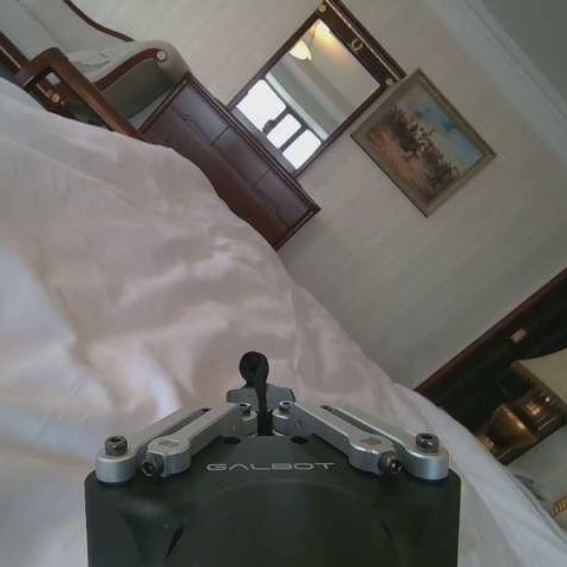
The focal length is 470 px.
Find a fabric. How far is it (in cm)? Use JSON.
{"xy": [59, 288], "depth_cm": 31.7}
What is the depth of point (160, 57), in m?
2.50
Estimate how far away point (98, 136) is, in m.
0.66
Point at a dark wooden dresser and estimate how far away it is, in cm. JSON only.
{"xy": [190, 123], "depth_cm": 281.2}
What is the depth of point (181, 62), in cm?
266.6
